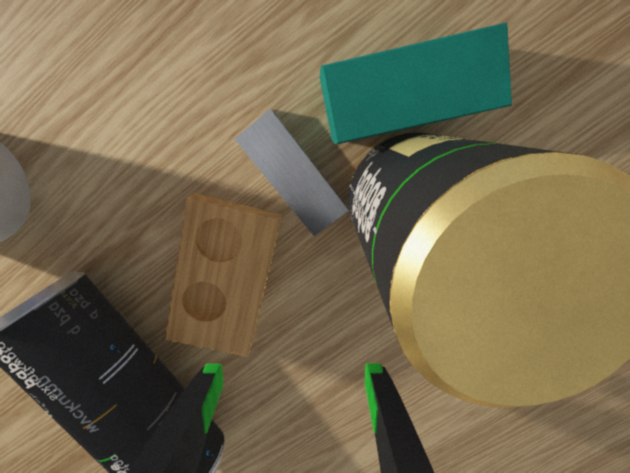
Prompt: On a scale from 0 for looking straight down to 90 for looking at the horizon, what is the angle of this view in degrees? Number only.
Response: 17

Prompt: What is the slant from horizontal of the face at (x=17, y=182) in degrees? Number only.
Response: 85

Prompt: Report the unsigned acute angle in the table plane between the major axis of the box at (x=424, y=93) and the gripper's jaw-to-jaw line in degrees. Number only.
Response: 12

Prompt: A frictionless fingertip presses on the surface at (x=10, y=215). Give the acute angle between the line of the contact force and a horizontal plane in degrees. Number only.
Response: 4

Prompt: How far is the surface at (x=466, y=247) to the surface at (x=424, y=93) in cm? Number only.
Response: 8.9

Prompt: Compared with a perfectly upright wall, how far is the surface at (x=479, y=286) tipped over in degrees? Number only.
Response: 90

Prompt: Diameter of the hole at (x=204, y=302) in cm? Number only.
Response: 2.4

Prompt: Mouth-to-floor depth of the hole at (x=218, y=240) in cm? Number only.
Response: 0.4

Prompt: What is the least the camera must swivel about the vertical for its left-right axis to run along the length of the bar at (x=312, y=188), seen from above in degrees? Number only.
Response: 52

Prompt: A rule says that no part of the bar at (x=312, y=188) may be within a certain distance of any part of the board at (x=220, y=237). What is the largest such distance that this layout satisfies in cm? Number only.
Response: 0.8

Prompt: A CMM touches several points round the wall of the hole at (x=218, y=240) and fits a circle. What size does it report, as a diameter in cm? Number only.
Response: 2.4

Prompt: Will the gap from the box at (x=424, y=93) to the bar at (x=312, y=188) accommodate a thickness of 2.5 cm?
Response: no

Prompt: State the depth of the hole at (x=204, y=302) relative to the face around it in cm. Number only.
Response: 0.8

